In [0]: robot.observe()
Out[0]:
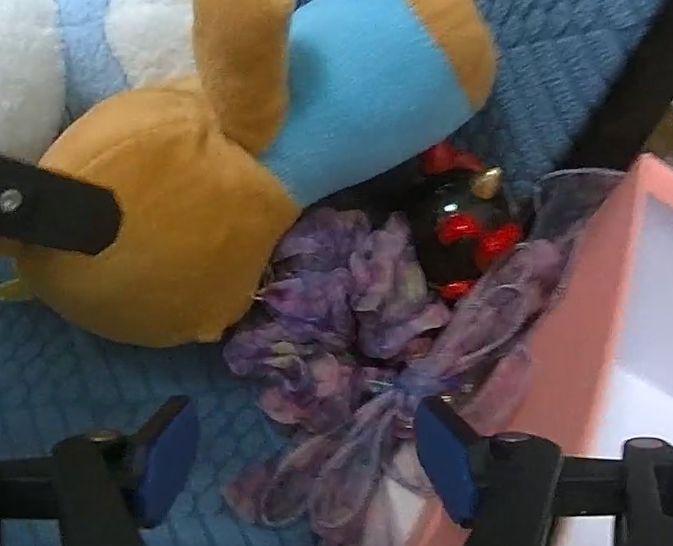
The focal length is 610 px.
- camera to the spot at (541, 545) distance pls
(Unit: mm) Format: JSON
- {"value_mm": 65}
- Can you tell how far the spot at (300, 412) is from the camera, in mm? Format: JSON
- {"value_mm": 214}
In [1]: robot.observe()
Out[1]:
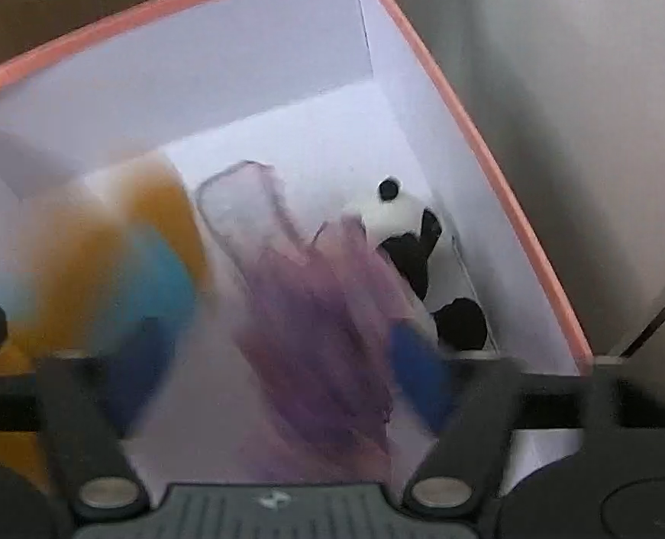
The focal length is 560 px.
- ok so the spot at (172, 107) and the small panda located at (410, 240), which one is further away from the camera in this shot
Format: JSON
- {"value": "spot at (172, 107)"}
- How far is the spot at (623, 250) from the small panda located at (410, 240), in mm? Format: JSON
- {"value_mm": 152}
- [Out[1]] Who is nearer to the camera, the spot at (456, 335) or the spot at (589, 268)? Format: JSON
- {"value": "spot at (456, 335)"}
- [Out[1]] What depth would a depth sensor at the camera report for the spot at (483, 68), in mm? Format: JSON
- {"value_mm": 458}
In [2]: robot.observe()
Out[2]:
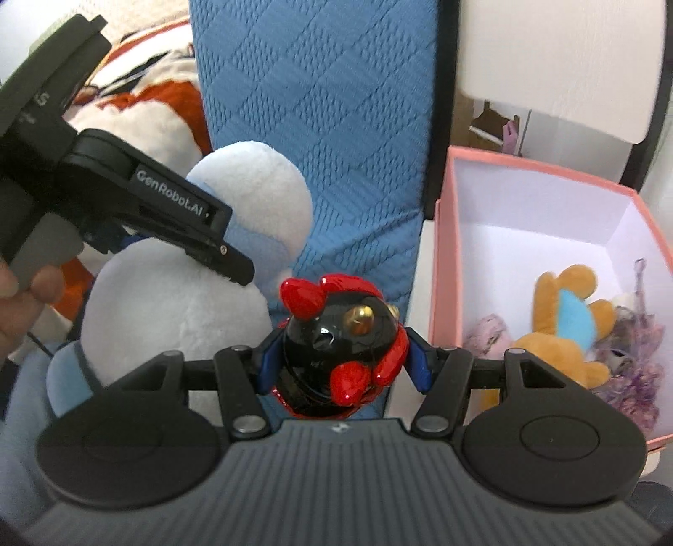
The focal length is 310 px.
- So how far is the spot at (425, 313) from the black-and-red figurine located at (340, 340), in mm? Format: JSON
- {"value_mm": 239}
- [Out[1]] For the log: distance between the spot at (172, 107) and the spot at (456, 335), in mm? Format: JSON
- {"value_mm": 238}
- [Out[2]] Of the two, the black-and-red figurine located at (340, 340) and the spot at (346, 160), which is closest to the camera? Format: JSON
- {"value": "black-and-red figurine located at (340, 340)"}
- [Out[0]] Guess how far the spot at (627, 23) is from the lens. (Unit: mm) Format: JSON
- {"value_mm": 201}
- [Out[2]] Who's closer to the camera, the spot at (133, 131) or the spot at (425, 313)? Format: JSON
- {"value": "spot at (425, 313)"}
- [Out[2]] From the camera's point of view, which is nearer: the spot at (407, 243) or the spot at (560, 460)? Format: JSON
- {"value": "spot at (560, 460)"}
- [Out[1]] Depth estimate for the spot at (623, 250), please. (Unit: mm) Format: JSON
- {"value_mm": 313}
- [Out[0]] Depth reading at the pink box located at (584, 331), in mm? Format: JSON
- {"value_mm": 180}
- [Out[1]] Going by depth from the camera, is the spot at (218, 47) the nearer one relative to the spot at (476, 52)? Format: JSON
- {"value": true}
